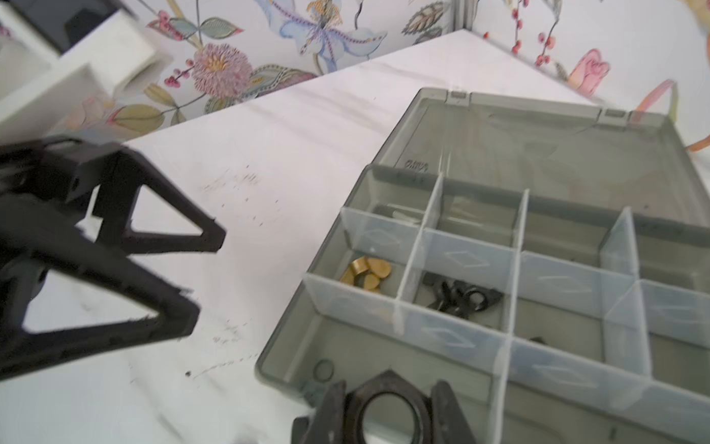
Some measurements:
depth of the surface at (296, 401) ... 10 in
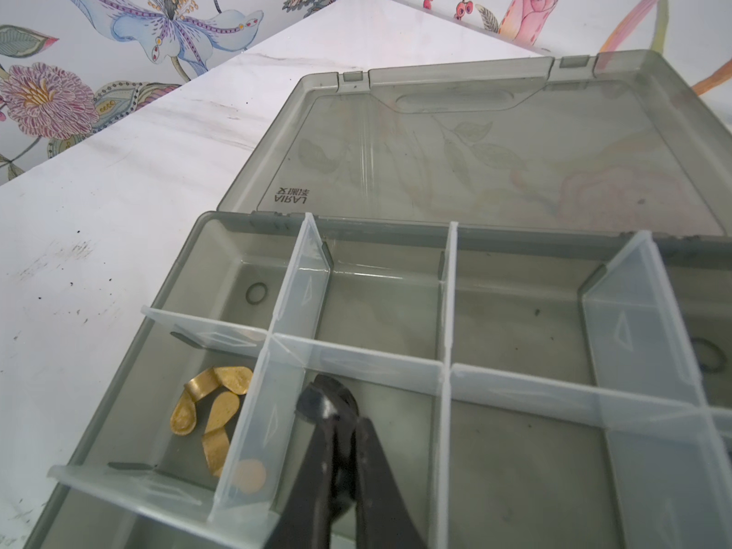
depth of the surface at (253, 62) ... 14 in
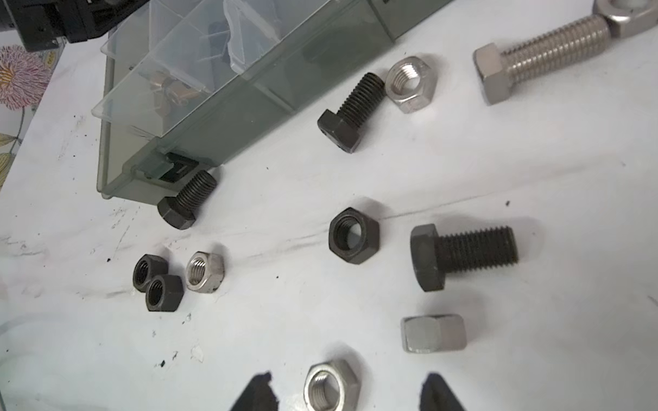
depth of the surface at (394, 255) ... 7 in
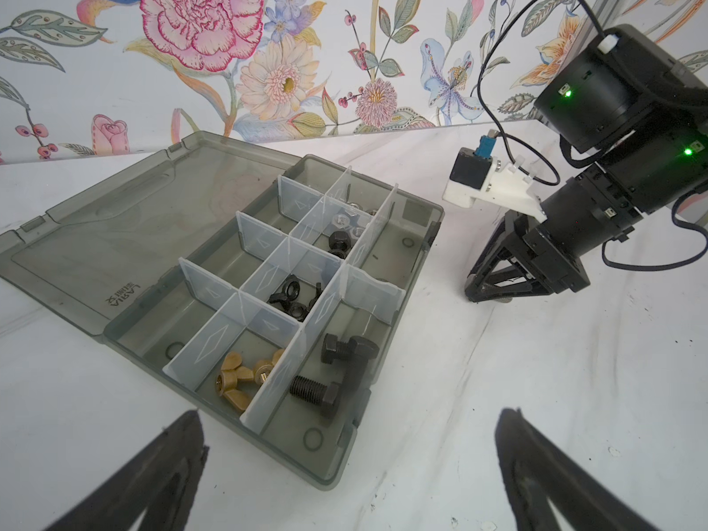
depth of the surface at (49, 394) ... 9 in
